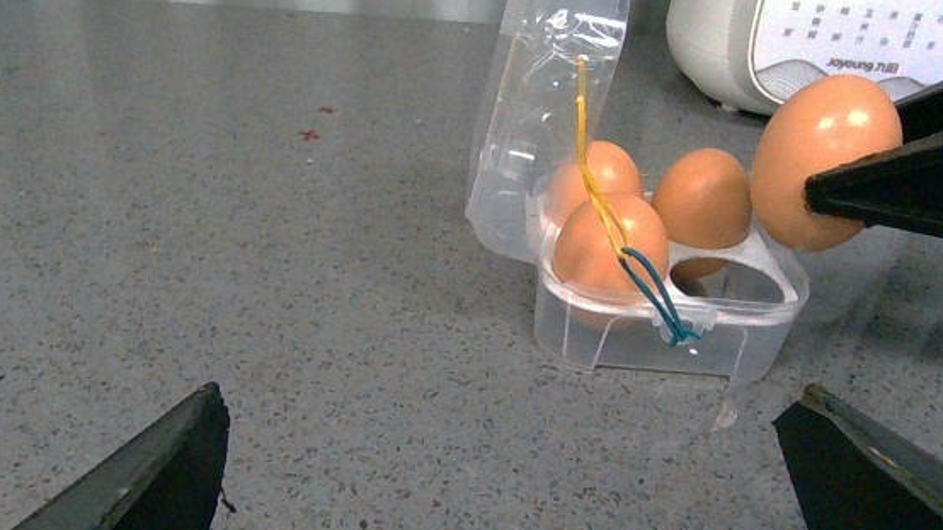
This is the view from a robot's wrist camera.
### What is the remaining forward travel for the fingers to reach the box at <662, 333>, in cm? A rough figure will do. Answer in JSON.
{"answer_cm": 12}

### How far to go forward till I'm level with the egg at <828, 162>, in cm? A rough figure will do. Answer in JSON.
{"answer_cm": 12}

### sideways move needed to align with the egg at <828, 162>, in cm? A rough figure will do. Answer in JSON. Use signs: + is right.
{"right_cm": 11}

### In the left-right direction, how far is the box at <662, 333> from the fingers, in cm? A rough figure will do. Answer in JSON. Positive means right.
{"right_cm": 7}

